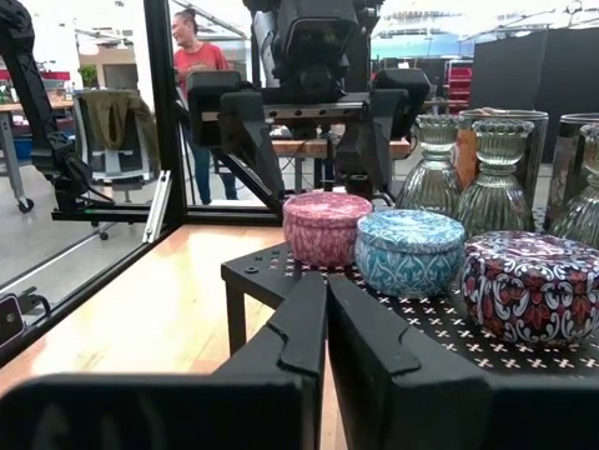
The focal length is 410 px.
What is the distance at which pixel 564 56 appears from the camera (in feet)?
7.114

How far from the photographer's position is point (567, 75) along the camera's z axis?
2.182m

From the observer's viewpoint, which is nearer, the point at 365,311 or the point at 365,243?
the point at 365,311

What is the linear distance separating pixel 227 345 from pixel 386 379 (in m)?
0.376

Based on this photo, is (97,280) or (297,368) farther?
(97,280)

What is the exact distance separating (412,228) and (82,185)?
2.662 feet

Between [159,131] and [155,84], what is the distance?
8.3 cm

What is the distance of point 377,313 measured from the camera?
8.0 centimetres

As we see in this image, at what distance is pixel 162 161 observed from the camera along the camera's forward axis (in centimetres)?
75.4

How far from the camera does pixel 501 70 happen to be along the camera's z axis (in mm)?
2429

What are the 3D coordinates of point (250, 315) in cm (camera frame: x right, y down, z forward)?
(-5.7, 10.3, 45.7)

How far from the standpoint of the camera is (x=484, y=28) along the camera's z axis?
335.0cm

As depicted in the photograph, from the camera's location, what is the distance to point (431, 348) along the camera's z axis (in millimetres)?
67

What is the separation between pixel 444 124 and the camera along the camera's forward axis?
33.2 centimetres

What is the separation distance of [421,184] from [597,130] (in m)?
0.135

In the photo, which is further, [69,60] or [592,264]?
[69,60]

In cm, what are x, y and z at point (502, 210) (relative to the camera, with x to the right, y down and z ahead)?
(13.8, -1.0, 27.5)

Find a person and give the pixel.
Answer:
[192, 50]
